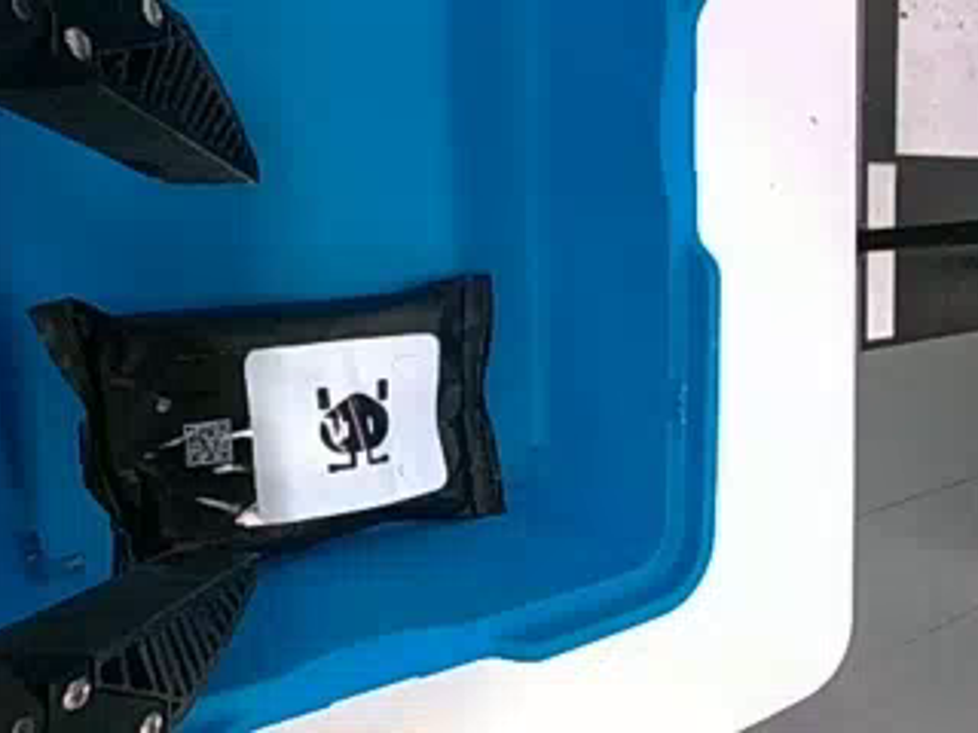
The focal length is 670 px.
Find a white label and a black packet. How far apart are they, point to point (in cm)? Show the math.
White label: at (343, 395), depth: about 22.1 cm
Black packet: at (163, 374), depth: about 19.4 cm
Difference across the image: about 4.7 cm
Depth difference = 22.1 - 19.4 = 2.7 cm
Total distance = sqrt(difference across the image^2 + depth difference^2) = sqrt(4.7^2 + 2.7^2) = 5.4 cm
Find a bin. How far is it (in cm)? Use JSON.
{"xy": [469, 129], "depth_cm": 25.0}
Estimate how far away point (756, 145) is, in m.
0.322
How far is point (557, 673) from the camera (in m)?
0.296
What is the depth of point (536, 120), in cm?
25.7
